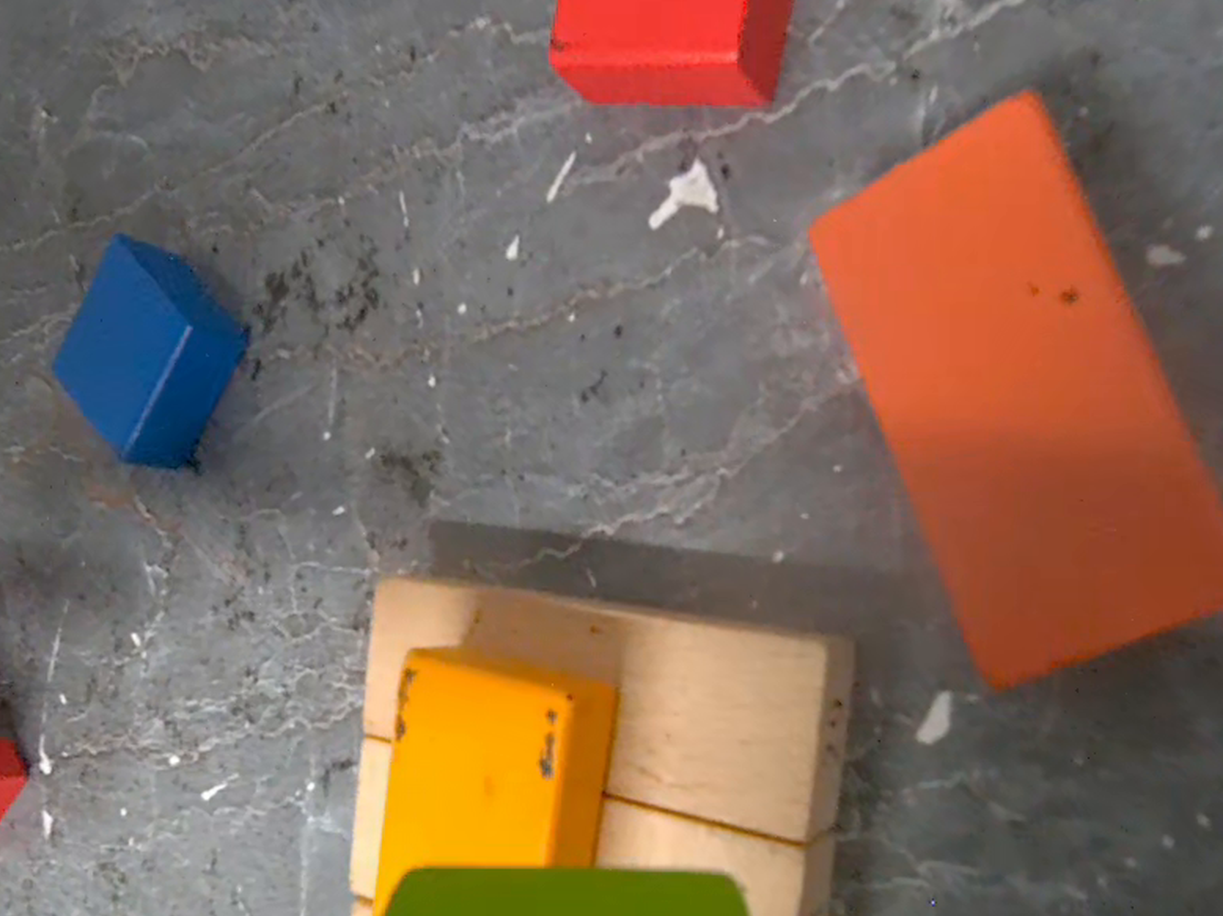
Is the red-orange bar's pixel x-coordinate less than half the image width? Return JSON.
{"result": "no"}

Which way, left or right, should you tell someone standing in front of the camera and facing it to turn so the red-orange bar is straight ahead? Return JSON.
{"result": "left"}

